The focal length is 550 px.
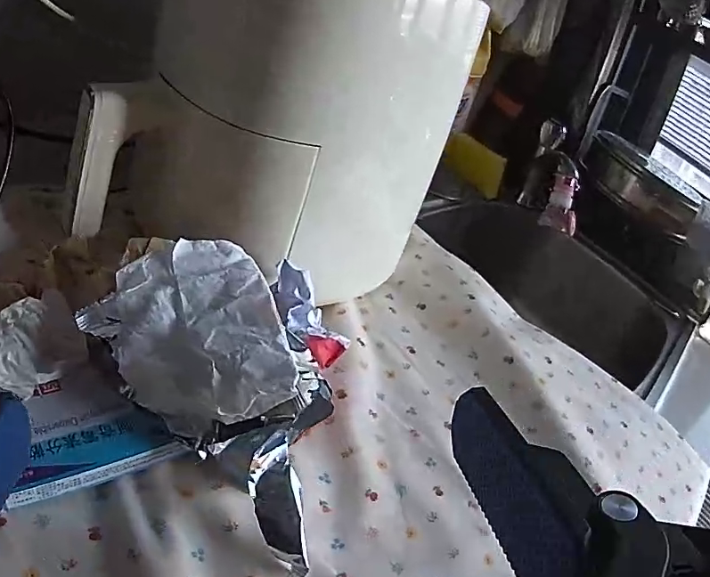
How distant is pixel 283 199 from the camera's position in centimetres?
32.3

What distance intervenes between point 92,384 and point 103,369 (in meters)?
0.011

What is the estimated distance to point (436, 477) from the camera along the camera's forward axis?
0.320 meters

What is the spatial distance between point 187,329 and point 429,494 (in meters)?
0.174

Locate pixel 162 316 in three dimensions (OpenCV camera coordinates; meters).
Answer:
(-0.089, 0.014, 0.245)

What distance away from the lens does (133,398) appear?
24.2 cm

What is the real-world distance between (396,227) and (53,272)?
0.243 meters

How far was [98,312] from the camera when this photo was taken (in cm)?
24.8

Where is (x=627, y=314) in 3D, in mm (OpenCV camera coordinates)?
(380, 42, 692)

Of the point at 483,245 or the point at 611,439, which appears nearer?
the point at 611,439

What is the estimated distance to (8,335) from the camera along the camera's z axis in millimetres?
237

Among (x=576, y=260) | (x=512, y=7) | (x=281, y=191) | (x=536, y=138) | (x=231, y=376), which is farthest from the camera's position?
(x=536, y=138)

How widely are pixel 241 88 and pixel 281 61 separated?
0.092ft

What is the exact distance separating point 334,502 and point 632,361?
496 mm

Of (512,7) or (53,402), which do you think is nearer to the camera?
(53,402)

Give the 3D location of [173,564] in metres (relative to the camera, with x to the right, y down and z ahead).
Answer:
(-0.075, 0.126, 0.214)

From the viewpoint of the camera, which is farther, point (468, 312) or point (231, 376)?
point (468, 312)

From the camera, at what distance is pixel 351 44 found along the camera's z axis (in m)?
0.278

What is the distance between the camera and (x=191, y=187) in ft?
1.085

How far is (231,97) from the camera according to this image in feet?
0.956

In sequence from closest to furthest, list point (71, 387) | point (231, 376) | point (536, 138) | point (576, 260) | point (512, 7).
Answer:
point (231, 376)
point (71, 387)
point (512, 7)
point (576, 260)
point (536, 138)

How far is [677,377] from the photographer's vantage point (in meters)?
0.524

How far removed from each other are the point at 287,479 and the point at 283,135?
0.606 feet
